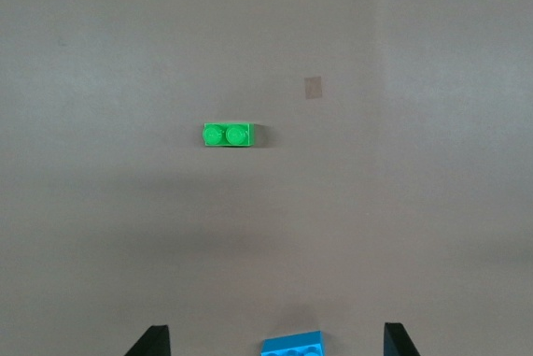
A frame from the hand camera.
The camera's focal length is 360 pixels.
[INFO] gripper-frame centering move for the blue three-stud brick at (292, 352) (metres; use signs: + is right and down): (-0.004, 0.216)
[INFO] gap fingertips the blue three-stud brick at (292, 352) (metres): 0.432
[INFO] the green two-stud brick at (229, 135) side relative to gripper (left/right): left
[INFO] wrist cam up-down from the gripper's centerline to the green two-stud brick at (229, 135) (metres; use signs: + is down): -0.112
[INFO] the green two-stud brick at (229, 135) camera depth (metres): 0.488
